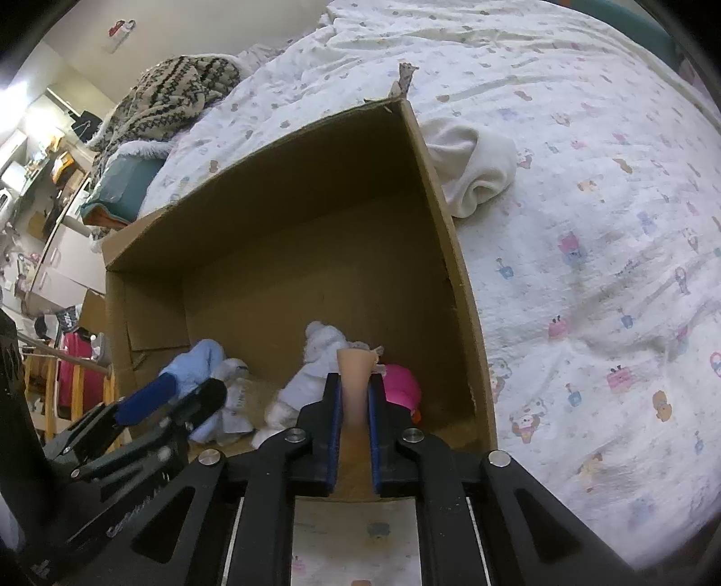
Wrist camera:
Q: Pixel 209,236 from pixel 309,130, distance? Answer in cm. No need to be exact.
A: 14 centimeters.
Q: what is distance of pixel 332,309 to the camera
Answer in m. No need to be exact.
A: 0.22 meters.
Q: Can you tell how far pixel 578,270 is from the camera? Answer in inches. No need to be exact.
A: 7 inches.
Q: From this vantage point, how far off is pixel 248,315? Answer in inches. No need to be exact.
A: 10 inches.
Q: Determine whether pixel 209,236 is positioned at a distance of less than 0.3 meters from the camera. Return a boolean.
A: True
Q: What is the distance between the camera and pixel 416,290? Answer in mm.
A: 200 millimeters.
